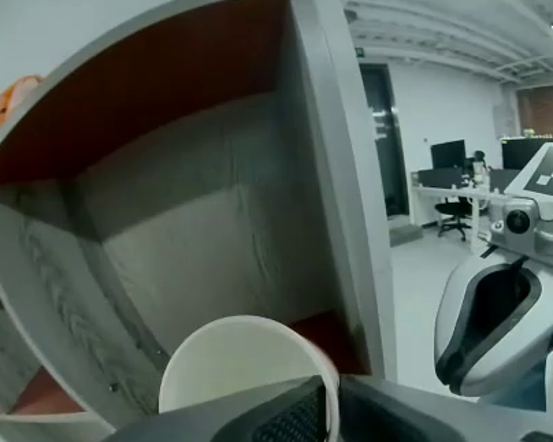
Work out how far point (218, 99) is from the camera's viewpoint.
About 0.201 metres.
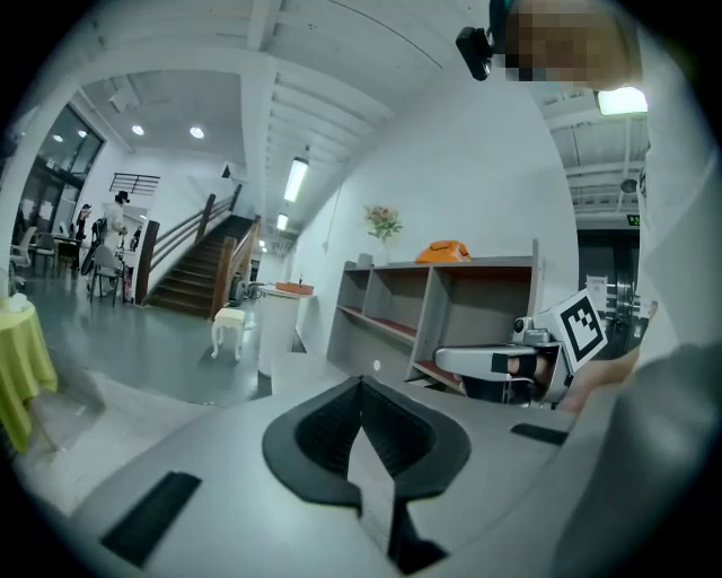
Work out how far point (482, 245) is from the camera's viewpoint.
About 0.446 metres.
